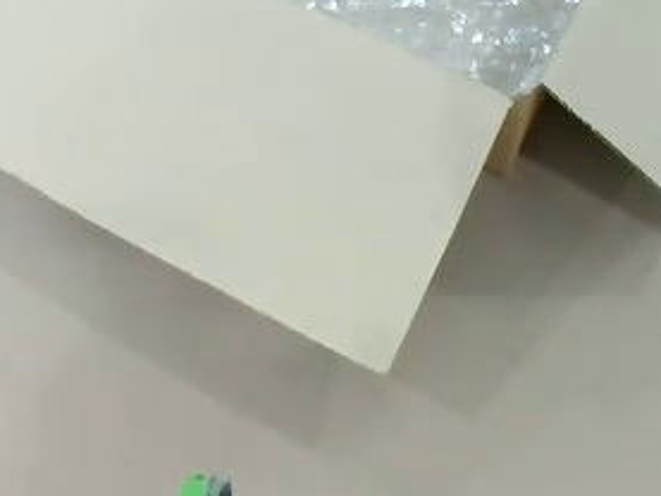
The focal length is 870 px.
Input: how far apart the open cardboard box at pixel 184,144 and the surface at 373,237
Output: 9.6 cm
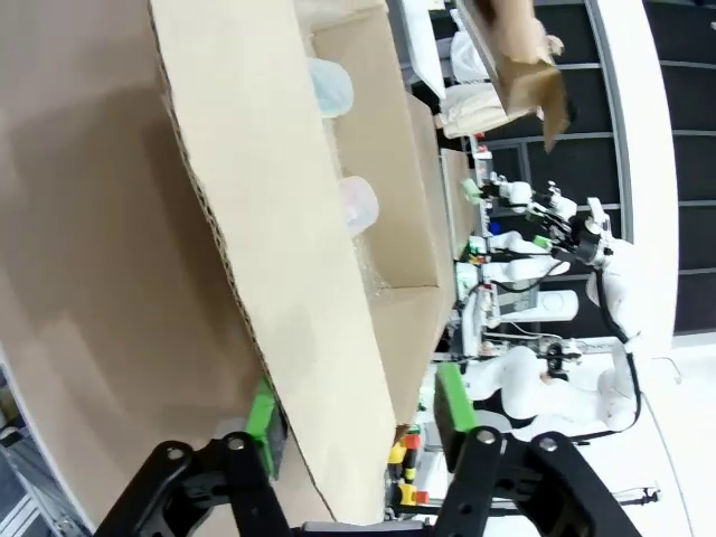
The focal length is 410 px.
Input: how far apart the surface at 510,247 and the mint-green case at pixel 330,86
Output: 288.5 cm
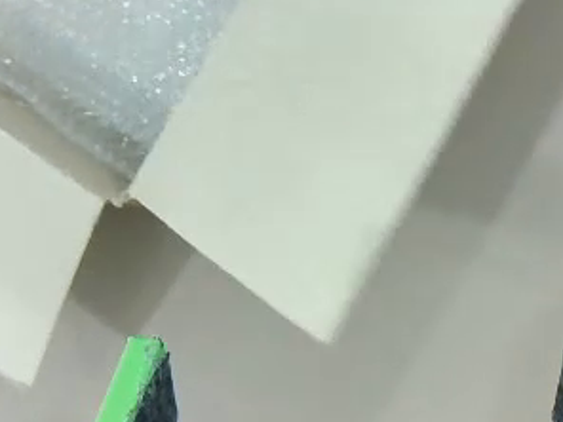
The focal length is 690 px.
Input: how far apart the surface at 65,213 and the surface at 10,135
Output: 4.8 cm
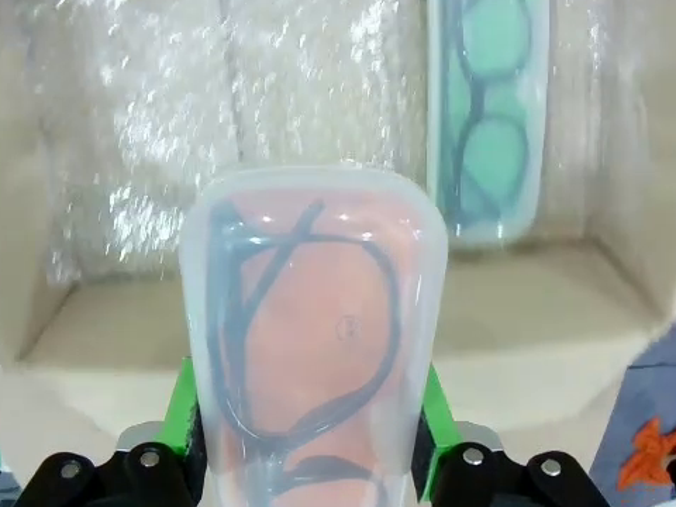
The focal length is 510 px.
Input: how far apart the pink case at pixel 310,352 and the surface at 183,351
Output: 15.7 cm
